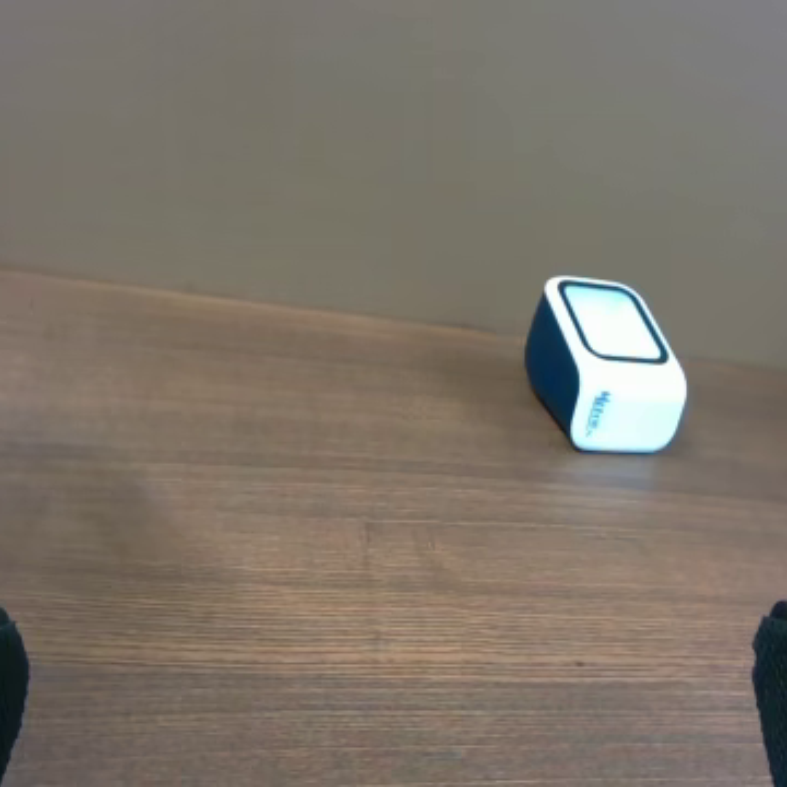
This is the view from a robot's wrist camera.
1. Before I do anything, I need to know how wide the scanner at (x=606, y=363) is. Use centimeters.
11.4 centimeters.
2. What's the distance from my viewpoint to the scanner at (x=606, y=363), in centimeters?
49.3 centimeters.
